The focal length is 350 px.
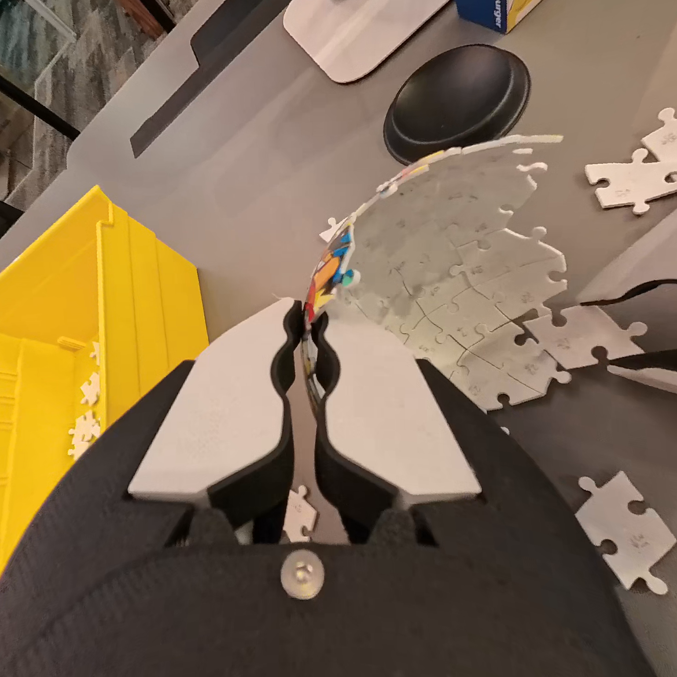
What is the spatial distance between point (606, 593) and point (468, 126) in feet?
0.781

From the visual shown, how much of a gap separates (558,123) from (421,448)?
0.228 meters

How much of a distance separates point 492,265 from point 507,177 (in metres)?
0.050

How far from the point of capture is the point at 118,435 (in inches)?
2.74

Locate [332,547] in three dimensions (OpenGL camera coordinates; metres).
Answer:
(-0.001, -0.031, -0.053)

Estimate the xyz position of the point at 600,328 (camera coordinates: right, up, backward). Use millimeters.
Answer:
(113, 5, -168)

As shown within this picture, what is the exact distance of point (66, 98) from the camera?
251.0cm

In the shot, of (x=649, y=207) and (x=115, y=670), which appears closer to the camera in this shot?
(x=115, y=670)

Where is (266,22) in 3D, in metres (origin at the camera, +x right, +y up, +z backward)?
(-0.081, 0.342, -0.368)

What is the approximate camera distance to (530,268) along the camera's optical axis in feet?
0.576

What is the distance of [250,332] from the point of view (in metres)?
0.103

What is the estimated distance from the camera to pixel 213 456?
0.068 m

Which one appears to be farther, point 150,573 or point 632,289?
point 632,289

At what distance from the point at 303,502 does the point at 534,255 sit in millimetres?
182

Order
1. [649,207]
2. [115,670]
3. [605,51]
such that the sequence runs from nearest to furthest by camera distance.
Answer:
[115,670] → [649,207] → [605,51]

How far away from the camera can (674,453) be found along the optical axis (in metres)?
0.160

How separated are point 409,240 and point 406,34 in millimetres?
215

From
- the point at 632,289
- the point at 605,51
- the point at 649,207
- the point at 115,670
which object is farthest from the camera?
the point at 605,51

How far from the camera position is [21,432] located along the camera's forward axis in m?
0.292

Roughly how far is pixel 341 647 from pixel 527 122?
266 millimetres

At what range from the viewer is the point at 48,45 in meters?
3.051

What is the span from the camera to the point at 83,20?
109.24 inches
